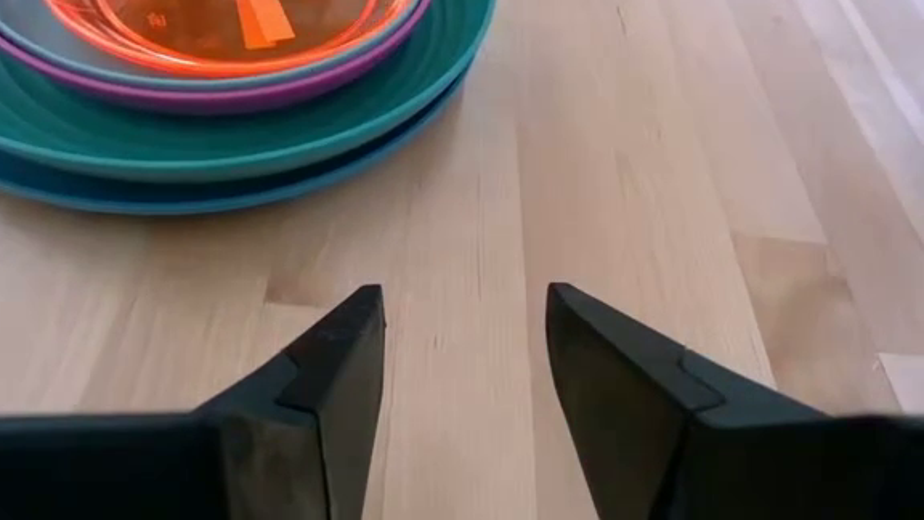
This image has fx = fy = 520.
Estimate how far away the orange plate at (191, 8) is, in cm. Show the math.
Physical size ≈ 12.9 cm
Edges: (52, 9), (405, 9)
Size in pixels = 405 - 52 = 353 px
Depth = focal length × physical size / size in pixels = 520 × 12.9 / 353 = 19.0 cm
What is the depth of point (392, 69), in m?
0.223
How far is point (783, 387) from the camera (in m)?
0.186
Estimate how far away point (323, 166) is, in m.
0.187
